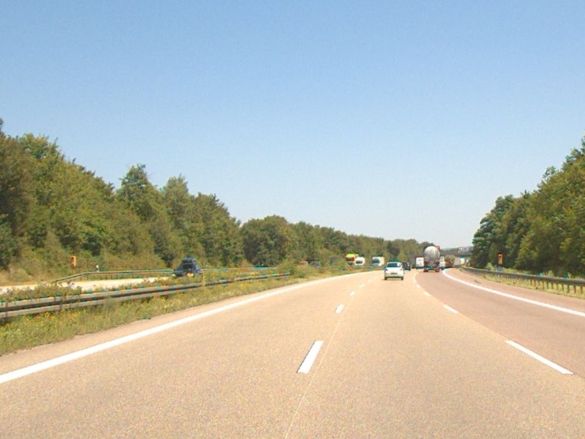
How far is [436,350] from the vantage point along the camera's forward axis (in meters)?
19.8

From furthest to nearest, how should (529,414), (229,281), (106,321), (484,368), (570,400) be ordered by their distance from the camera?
(229,281) → (106,321) → (484,368) → (570,400) → (529,414)

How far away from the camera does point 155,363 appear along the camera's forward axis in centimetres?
1755

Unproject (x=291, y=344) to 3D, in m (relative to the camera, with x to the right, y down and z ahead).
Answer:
(-0.01, 2.26, 21.28)

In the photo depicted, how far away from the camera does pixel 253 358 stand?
1843 cm

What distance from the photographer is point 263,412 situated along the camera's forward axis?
11618mm

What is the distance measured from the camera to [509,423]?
10583 mm

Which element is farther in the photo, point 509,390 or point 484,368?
point 484,368

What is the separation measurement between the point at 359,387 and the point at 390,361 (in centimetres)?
391

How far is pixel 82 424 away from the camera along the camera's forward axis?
11.1m

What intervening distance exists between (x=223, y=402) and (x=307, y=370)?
149 inches

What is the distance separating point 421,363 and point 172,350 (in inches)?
197

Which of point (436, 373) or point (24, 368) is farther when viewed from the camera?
point (24, 368)

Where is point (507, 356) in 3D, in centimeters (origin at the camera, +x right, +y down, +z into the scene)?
(366, 222, 1879)

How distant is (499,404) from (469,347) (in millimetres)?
8578

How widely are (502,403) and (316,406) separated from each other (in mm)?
2077

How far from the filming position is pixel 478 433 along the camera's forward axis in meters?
10.1

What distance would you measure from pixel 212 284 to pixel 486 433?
40.9 meters

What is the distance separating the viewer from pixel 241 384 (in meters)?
14.4

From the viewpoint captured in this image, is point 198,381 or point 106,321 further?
point 106,321

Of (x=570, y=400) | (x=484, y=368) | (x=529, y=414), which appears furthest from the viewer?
(x=484, y=368)

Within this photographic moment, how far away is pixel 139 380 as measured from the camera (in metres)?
15.1

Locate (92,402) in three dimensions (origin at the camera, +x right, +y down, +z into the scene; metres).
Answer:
(-2.22, 1.95, 12.69)
